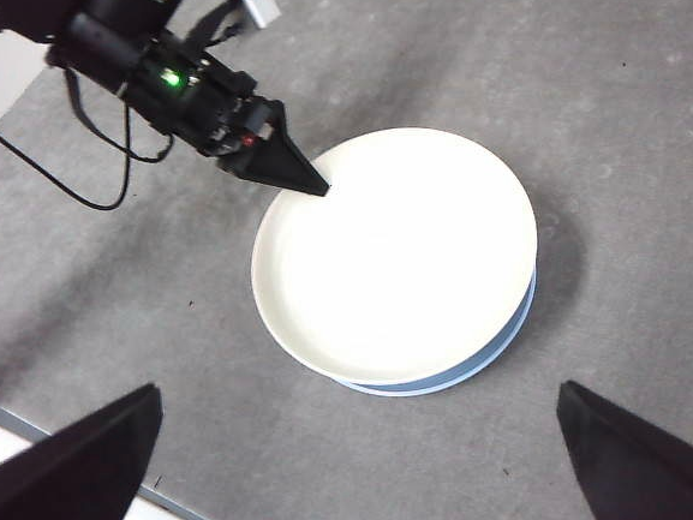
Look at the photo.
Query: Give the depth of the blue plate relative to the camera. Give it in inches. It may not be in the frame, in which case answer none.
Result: Approximately 14.3 inches
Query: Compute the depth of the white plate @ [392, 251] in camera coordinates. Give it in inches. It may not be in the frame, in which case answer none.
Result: Approximately 16.2 inches
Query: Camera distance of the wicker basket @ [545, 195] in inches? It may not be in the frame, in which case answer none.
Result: none
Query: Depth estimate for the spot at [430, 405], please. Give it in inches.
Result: Approximately 15.4 inches
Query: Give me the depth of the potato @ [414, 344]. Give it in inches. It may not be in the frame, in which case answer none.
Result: none
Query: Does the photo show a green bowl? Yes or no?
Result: No
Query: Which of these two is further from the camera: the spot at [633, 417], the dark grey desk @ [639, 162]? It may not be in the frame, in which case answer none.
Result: The dark grey desk @ [639, 162]
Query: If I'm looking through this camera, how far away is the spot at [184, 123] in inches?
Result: Approximately 14.3 inches
